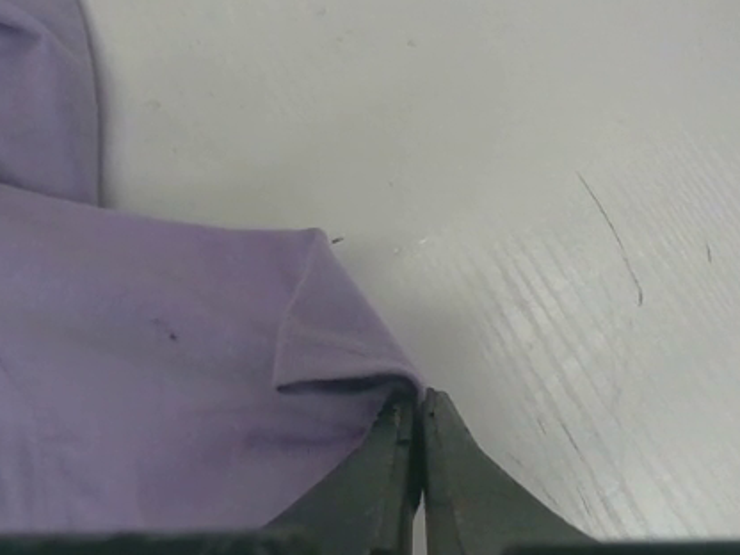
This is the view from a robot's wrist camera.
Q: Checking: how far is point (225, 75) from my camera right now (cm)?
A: Its depth is about 26.2 cm.
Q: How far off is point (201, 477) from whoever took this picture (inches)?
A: Point (201, 477) sits about 8.3 in away.
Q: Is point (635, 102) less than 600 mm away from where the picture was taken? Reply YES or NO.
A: YES
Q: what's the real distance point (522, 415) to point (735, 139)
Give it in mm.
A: It comes to 123 mm.
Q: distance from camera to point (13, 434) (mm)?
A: Approximately 221 mm.
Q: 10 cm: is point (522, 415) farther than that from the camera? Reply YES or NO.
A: YES
